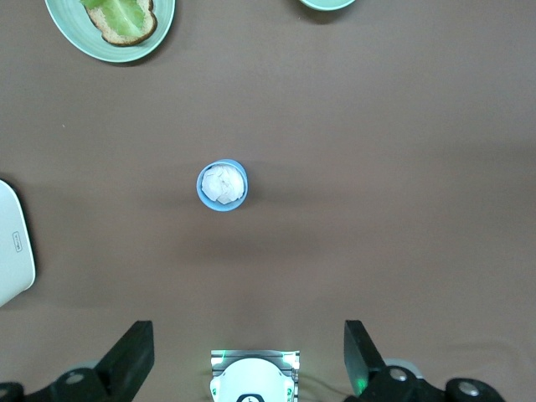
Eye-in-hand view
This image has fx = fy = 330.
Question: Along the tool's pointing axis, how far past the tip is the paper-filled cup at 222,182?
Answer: ~38 cm

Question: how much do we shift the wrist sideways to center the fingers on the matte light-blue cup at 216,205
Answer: left: 8 cm

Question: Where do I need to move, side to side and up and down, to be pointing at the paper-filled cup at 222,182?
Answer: left: 7 cm, then up: 7 cm

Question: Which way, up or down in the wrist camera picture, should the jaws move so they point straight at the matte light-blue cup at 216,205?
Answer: up

